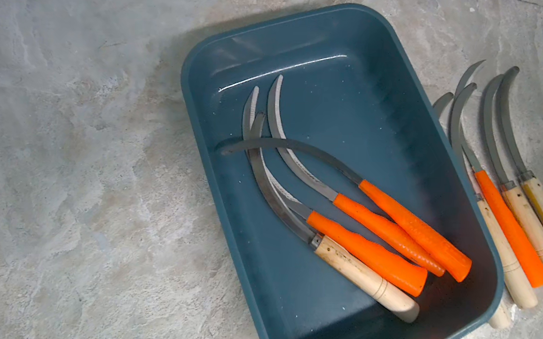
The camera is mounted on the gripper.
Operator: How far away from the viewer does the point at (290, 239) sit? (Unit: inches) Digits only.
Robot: 14.2
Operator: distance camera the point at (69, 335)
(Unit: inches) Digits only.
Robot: 13.0
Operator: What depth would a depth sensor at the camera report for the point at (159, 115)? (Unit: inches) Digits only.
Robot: 15.3
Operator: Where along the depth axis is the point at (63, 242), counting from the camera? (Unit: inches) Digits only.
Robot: 13.9
